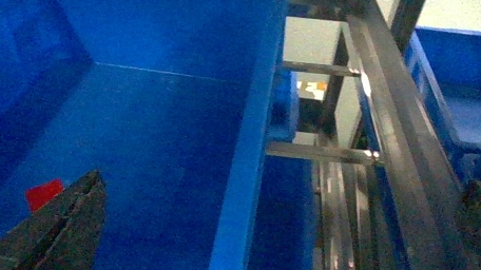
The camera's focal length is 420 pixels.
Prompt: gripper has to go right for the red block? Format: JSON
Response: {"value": false}

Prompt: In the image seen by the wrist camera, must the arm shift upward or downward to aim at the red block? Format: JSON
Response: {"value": "down"}

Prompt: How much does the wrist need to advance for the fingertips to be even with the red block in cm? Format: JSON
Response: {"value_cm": 19.8}

